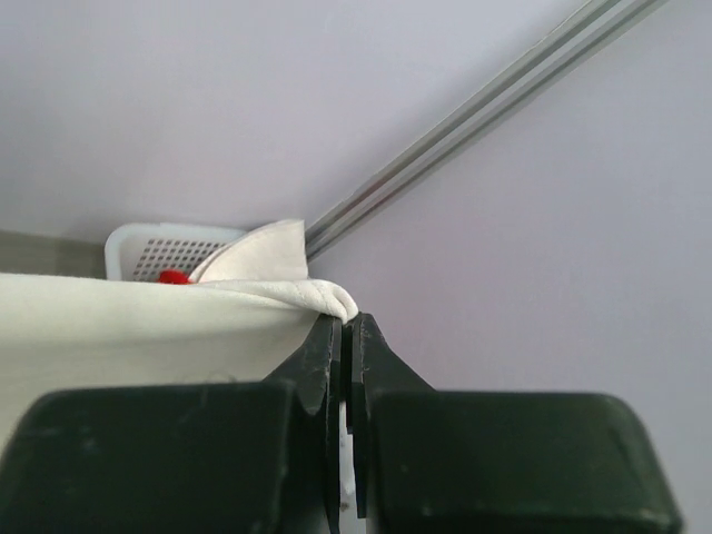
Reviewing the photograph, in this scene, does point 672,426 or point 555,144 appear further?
point 555,144

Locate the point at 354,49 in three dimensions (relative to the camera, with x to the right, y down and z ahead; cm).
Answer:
(-0.3, -18.9, 37.8)

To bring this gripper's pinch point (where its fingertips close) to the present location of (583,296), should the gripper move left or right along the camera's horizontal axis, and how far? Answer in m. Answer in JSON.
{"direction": "right", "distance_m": 0.206}

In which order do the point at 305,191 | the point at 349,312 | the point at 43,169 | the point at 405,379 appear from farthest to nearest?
the point at 305,191
the point at 43,169
the point at 349,312
the point at 405,379

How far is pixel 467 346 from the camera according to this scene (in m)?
0.466

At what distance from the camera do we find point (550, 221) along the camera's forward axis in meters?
0.418

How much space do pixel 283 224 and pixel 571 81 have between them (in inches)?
14.50

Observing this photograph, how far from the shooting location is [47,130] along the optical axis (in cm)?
37.9

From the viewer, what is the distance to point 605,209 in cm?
38.4

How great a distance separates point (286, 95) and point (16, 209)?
31.8cm

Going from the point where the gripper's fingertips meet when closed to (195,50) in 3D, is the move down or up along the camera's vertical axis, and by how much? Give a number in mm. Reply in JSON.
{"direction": "up", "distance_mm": 190}

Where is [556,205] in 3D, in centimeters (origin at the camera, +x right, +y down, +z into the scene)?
(19.0, -5.9, 41.4)

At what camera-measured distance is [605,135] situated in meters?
0.390

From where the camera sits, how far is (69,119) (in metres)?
0.374

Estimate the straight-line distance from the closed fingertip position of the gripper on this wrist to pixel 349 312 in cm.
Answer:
1.4

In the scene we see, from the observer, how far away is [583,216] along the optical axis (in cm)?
39.6

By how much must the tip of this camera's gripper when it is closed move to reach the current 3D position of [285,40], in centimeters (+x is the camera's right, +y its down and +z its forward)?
(-5.7, -20.3, 20.6)

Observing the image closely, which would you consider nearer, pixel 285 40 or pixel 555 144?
pixel 285 40

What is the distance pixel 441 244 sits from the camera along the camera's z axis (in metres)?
0.504

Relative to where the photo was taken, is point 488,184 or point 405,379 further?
point 488,184

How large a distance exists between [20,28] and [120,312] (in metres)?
0.282

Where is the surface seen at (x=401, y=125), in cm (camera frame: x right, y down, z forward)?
(4.8, -15.6, 48.0)

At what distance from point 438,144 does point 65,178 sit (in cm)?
39.3

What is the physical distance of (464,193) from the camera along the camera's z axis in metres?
0.489

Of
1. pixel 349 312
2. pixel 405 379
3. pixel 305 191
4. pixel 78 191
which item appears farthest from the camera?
pixel 305 191

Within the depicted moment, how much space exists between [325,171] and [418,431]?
510 millimetres

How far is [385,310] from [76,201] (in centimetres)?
37.4
